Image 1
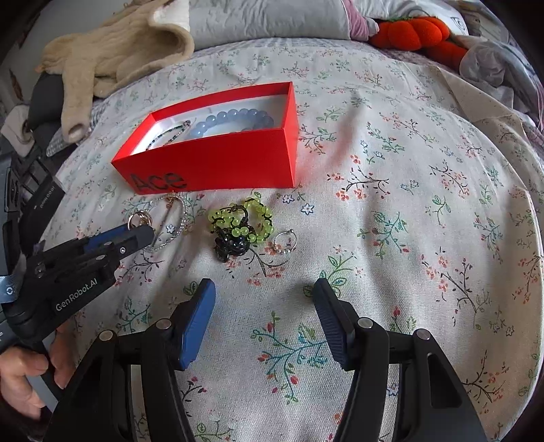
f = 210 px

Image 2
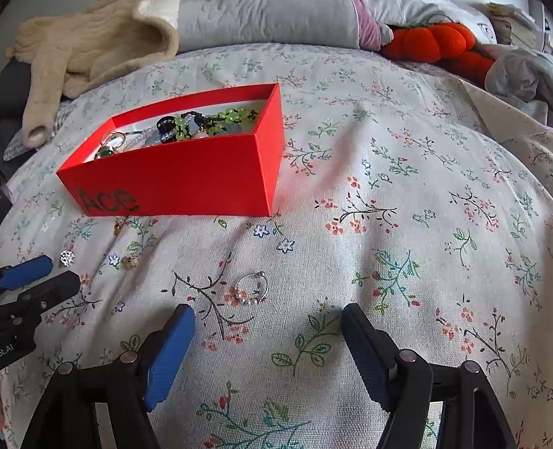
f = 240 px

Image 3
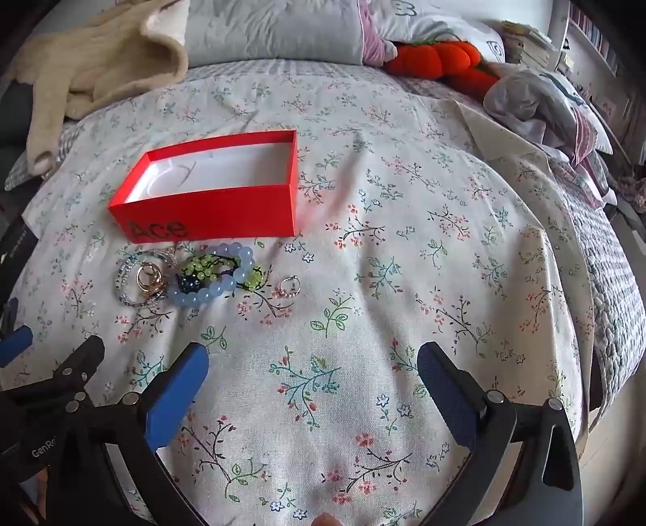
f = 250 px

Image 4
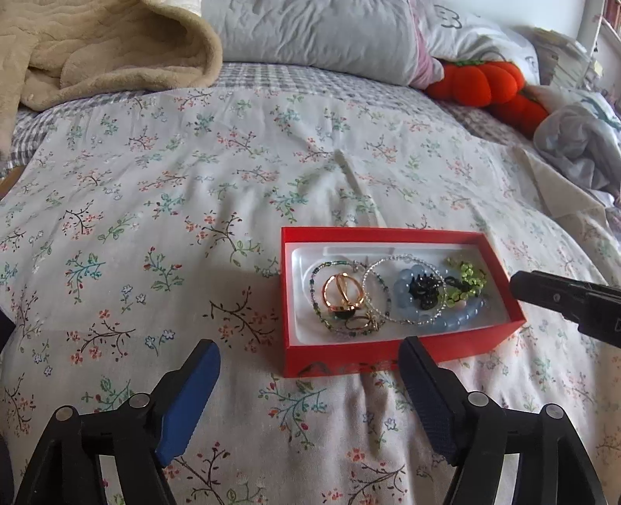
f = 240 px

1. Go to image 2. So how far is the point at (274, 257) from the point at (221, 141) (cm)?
about 6.7 centimetres
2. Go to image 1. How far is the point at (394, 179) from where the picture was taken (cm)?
about 16.1 centimetres
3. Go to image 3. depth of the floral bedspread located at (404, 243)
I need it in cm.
about 22.3 centimetres
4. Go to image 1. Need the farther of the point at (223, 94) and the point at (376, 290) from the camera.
the point at (223, 94)
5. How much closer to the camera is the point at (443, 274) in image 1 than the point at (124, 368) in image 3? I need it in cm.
3.3 centimetres
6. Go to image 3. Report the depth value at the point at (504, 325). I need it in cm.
about 17.9 centimetres
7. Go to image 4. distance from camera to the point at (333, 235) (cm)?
about 21.4 centimetres
